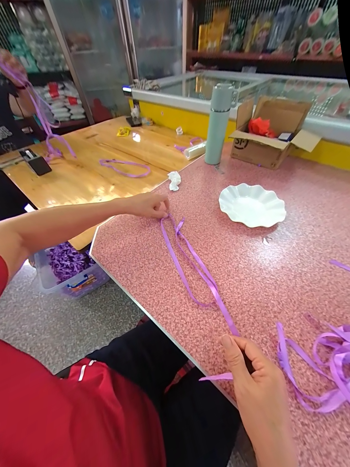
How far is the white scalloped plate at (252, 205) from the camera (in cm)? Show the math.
Edge pixels: (219, 202), (285, 210)
Actual span ≈ 21.2 cm
Span in pixels = √((285 − 219)² + (210 − 202)²) = 66 px
Focal length ≈ 160 px
Distance = focal length × actual span / span in pixels = 160 × 21.2 / 66 = 51.4 cm
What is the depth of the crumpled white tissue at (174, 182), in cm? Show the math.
Edge pixels: (173, 171), (175, 191)
Actual span ≈ 7.4 cm
Span in pixels = √((175 − 173)² + (191 − 171)²) = 20 px
Distance = focal length × actual span / span in pixels = 160 × 7.4 / 20 = 59.2 cm
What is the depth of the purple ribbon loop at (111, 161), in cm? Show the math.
Edge pixels: (99, 162), (150, 172)
Actual span ≈ 24.6 cm
Span in pixels = √((150 − 99)² + (172 − 162)²) = 52 px
Distance = focal length × actual span / span in pixels = 160 × 24.6 / 52 = 75.7 cm
